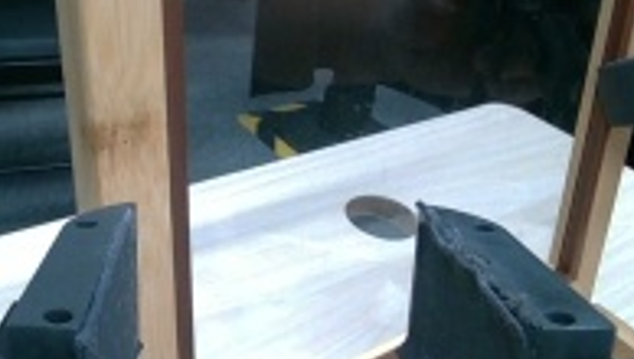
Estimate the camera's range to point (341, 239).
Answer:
0.22 m
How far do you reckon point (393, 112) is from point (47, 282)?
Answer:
0.15 m
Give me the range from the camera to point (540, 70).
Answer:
0.26 m
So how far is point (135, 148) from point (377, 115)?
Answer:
0.09 m
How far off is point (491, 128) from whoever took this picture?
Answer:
0.25 m
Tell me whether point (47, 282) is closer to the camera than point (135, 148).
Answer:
yes
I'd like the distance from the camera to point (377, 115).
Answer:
0.22 m
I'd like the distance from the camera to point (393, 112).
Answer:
0.22 m
